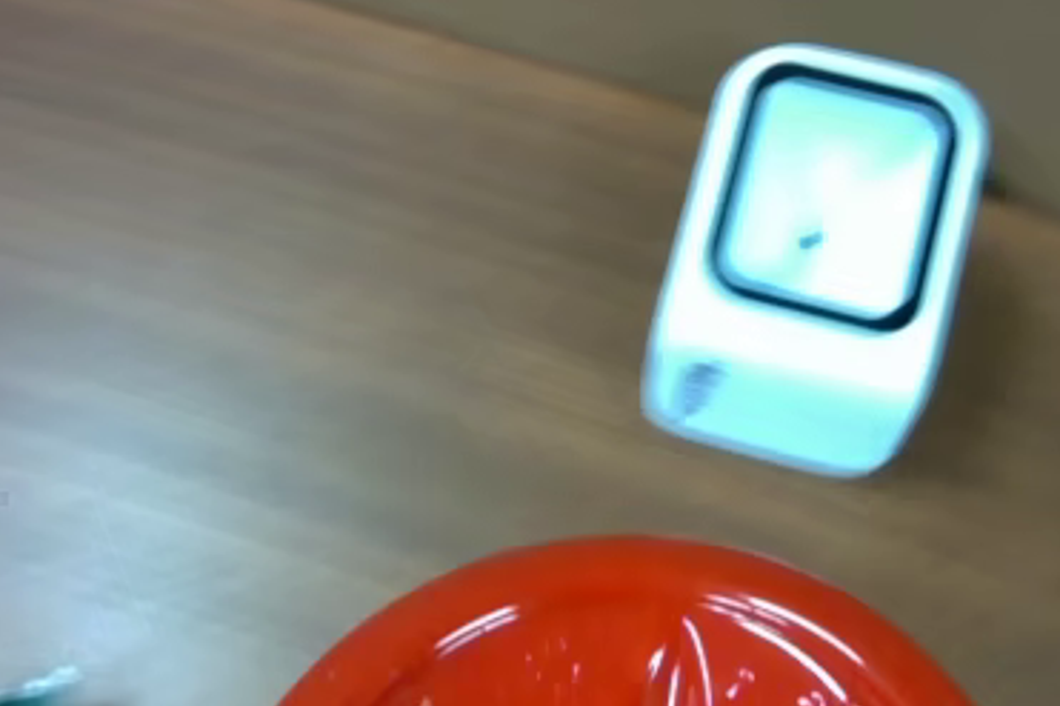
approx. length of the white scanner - 0.143 m
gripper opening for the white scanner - 0.092 m
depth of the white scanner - 0.298 m
